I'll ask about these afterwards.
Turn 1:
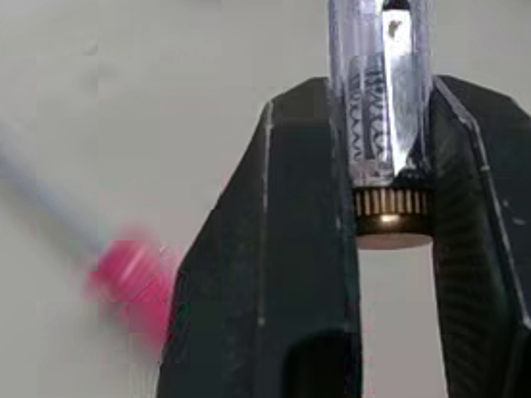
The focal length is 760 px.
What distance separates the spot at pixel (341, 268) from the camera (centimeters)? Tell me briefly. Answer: The depth of the spot at pixel (341, 268) is 6.2 centimetres.
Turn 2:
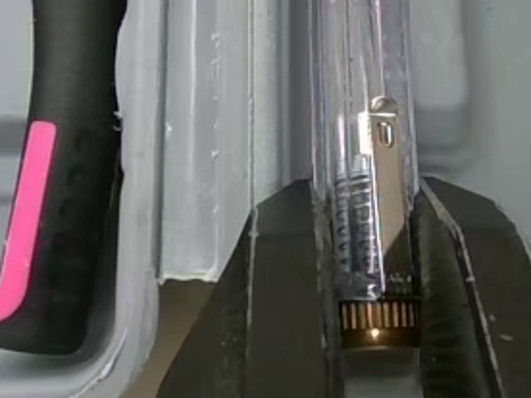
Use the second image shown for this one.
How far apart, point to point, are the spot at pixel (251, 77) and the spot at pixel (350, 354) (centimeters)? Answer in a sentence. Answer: A string stretched from the spot at pixel (251, 77) to the spot at pixel (350, 354) would measure 3.9 centimetres.
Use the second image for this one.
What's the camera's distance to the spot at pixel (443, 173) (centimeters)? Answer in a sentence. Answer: From the lens, the spot at pixel (443, 173) is about 10.6 centimetres away.
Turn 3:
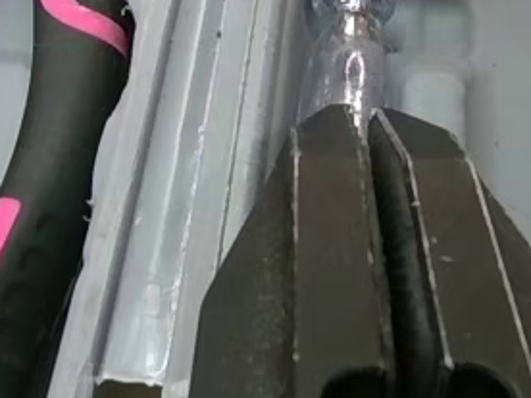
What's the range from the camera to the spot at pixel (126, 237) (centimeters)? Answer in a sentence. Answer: The z-distance from the camera to the spot at pixel (126, 237) is 9.6 centimetres.
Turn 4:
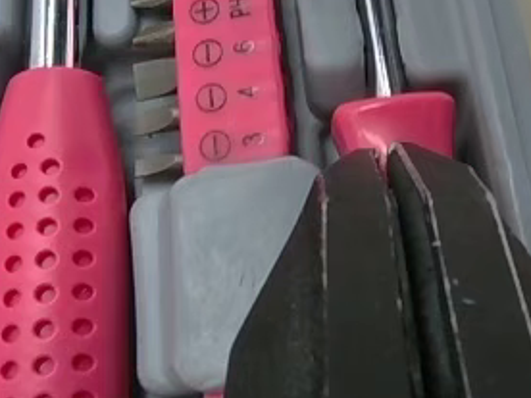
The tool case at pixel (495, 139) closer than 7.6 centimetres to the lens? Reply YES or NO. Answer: NO.
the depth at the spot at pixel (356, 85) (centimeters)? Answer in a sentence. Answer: The spot at pixel (356, 85) has a depth from the camera of 11.1 centimetres.
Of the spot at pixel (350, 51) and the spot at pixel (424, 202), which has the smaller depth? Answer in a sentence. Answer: Between the spot at pixel (350, 51) and the spot at pixel (424, 202), the one more in the foreground is the spot at pixel (424, 202).
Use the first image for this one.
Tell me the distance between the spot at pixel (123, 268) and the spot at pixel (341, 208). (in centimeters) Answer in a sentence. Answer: The actual distance between the spot at pixel (123, 268) and the spot at pixel (341, 208) is close to 14.5 centimetres.
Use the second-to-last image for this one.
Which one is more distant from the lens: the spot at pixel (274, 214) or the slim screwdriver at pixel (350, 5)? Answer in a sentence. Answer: Between the spot at pixel (274, 214) and the slim screwdriver at pixel (350, 5), the more distant from the lens is the slim screwdriver at pixel (350, 5).
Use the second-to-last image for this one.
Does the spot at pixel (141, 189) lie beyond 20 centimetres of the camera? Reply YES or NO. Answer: NO.
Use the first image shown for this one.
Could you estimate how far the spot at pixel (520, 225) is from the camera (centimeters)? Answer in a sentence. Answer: By my estimate, the spot at pixel (520, 225) is 6.3 centimetres from the camera.
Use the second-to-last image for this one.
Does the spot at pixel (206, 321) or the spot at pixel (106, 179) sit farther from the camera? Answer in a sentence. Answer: Of the spot at pixel (206, 321) and the spot at pixel (106, 179), the camera is farther from the spot at pixel (106, 179).
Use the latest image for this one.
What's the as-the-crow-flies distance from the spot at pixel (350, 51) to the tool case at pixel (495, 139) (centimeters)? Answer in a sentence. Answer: Taking depth into account, the spot at pixel (350, 51) and the tool case at pixel (495, 139) are 2.6 centimetres apart.
